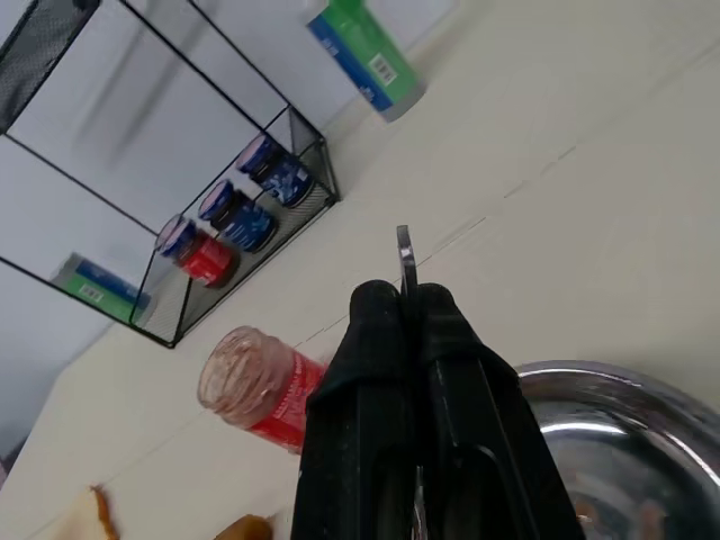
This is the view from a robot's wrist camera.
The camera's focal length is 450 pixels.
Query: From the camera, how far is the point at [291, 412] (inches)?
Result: 9.9 inches.
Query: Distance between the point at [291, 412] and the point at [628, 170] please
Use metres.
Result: 0.233 metres.
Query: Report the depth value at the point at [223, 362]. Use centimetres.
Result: 24.5 centimetres.
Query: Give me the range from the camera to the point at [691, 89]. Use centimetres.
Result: 25.0 centimetres.
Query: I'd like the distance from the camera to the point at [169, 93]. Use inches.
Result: 23.8 inches.
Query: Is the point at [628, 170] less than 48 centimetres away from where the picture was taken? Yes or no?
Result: Yes.
